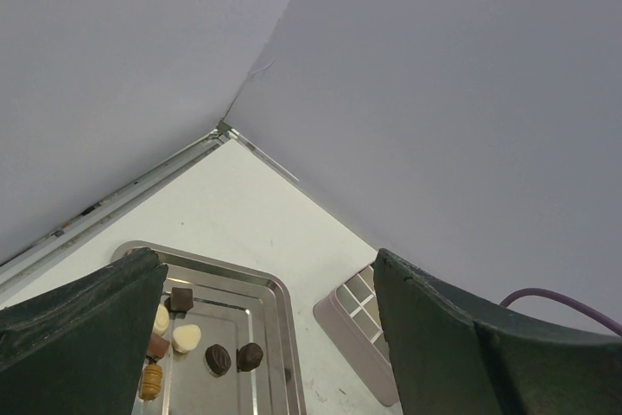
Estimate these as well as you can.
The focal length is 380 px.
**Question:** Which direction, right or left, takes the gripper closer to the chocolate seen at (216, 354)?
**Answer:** left

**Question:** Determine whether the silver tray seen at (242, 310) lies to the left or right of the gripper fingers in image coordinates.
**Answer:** left

